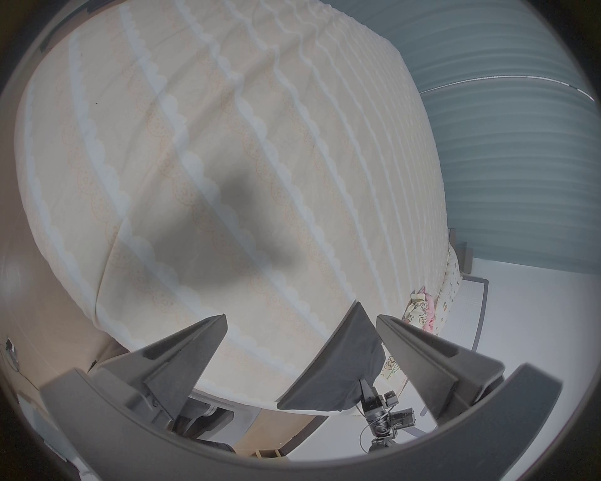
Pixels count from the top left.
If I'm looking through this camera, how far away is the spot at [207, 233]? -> 130 mm.
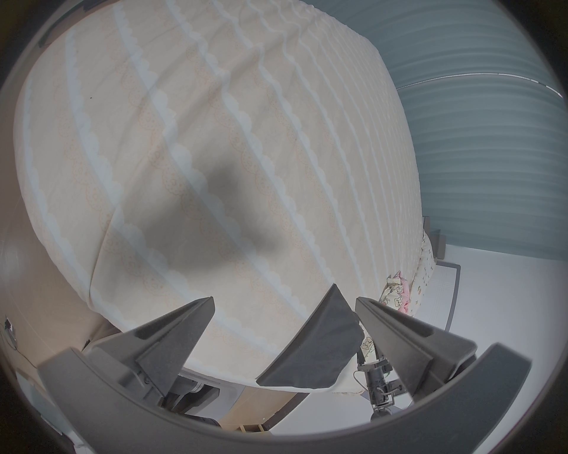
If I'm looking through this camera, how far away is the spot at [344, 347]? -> 302 mm.
